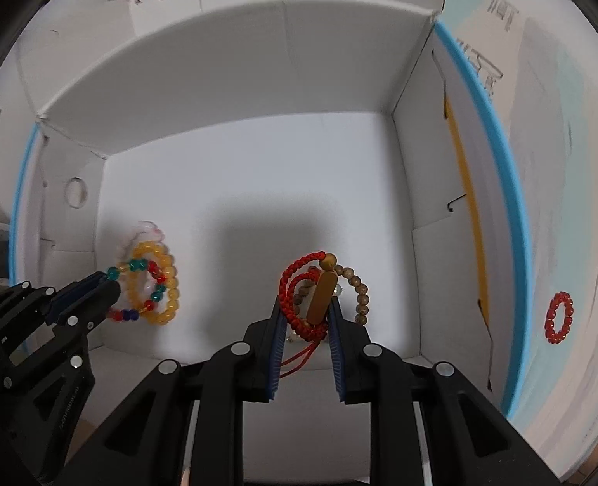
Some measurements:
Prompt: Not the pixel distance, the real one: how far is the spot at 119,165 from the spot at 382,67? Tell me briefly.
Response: Around 10.8 inches.

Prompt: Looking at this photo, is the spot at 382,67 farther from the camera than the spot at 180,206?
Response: No

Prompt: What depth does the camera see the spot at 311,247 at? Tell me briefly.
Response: Its depth is about 7.1 inches.

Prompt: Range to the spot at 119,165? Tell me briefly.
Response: I'd estimate 8.0 inches.

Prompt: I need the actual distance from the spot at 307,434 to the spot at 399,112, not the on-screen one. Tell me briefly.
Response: About 9.4 inches.

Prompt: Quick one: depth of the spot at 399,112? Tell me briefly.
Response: Roughly 6.7 inches.

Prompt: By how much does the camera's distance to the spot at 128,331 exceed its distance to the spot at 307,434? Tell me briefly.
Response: Roughly 3.7 inches.

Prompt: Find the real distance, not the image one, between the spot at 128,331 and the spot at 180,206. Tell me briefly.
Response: Straight line: 5.5 inches.

